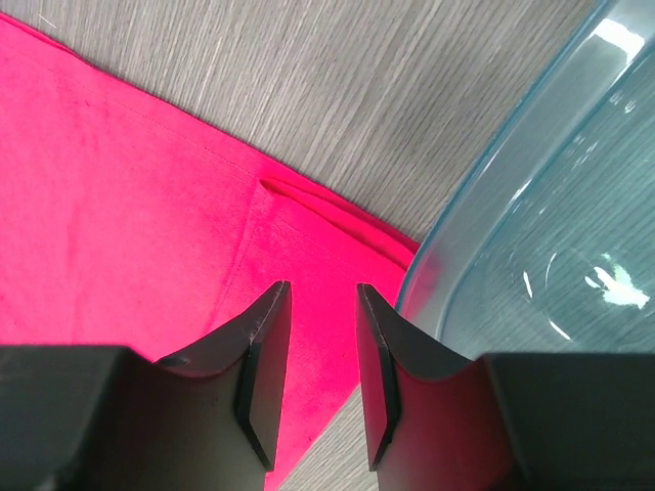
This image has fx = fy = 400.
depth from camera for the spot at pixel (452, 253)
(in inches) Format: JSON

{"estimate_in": 7.3}

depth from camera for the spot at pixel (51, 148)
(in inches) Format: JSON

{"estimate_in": 11.2}

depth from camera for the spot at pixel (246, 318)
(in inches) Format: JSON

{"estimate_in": 4.1}

